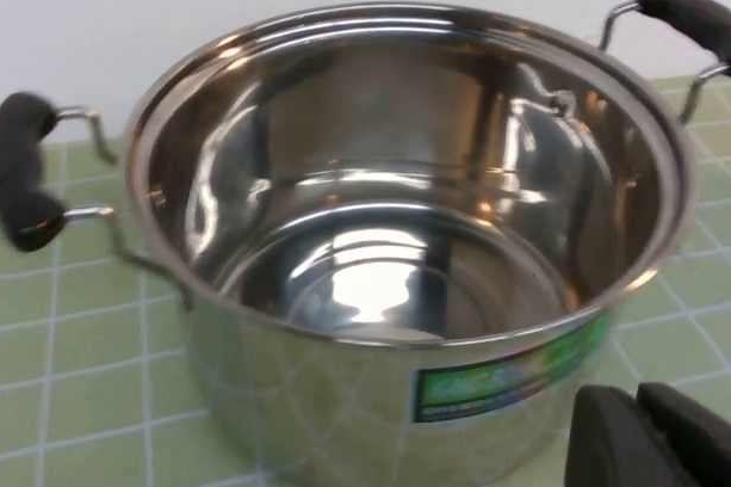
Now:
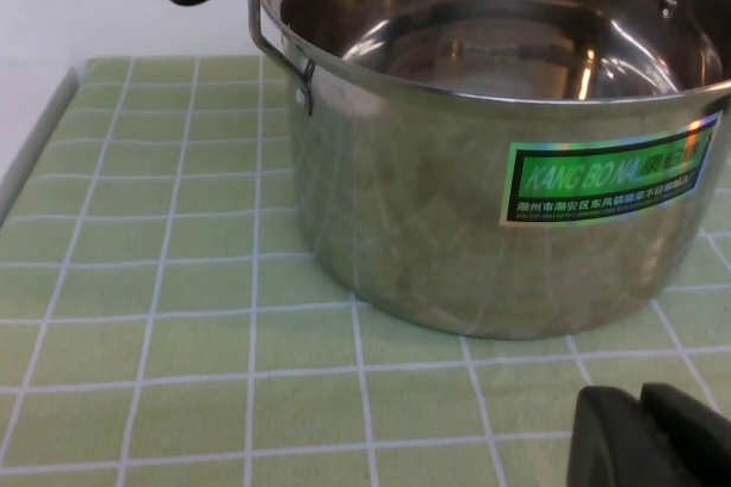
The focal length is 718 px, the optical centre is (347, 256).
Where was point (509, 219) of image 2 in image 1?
[415, 421]
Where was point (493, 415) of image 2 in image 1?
out of view
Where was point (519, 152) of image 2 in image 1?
[419, 371]
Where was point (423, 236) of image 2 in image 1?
[328, 435]
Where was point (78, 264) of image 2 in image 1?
out of view
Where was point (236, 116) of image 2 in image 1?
hidden
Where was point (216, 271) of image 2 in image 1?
[105, 450]
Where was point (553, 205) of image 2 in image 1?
[459, 406]
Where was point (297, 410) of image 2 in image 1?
out of view
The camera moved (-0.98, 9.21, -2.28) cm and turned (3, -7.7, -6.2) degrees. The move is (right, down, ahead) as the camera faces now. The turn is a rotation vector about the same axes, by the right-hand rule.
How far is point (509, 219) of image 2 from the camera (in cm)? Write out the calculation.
In image 1: (415, 421)
Lens distortion: small
Corrected for the turn = (415, 421) rotated by (-3, 7.7, 6.2) degrees = (495, 477)
Disparity in y = 477 - 219 = 258 px
Pixels from centre = 477 - 256 = 221 px
Depth = (focal length * move down - pixels from centre * move ahead) / disparity = (718 * 9.21 - 221 * (-2.28)) / 258 = (6612.78 - (-503.88)) / 258 = 7116.66 / 258 = 27.6 cm
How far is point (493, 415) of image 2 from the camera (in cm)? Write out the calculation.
In image 1: out of view, so can't triangulate
Estimated depth ~ 30.2 cm
